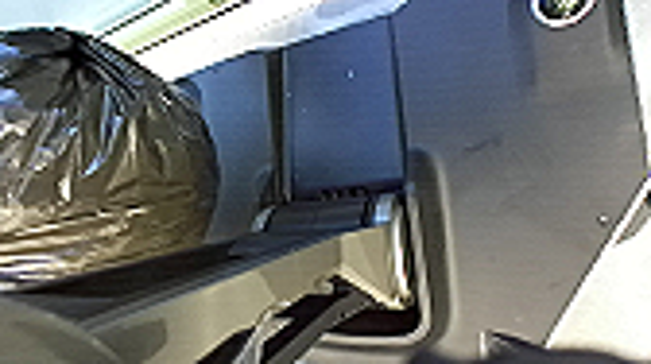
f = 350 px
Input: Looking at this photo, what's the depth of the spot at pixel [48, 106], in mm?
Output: 247 millimetres
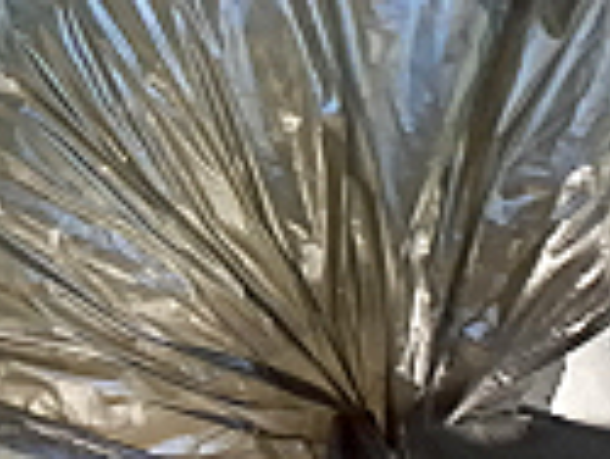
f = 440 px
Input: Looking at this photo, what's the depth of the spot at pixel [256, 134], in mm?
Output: 123 millimetres
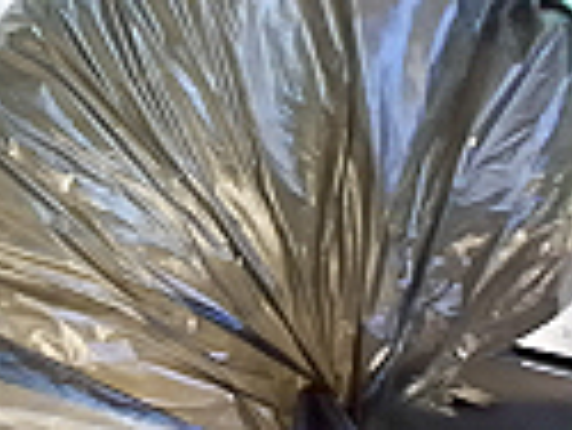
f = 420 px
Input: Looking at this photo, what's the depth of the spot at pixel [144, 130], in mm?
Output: 125 millimetres
